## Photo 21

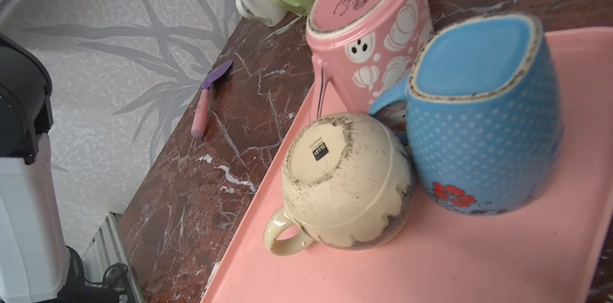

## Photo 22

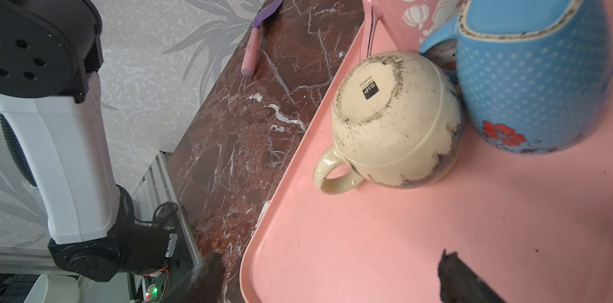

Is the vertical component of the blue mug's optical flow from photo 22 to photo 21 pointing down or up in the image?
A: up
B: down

B

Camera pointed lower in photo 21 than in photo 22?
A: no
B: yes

A

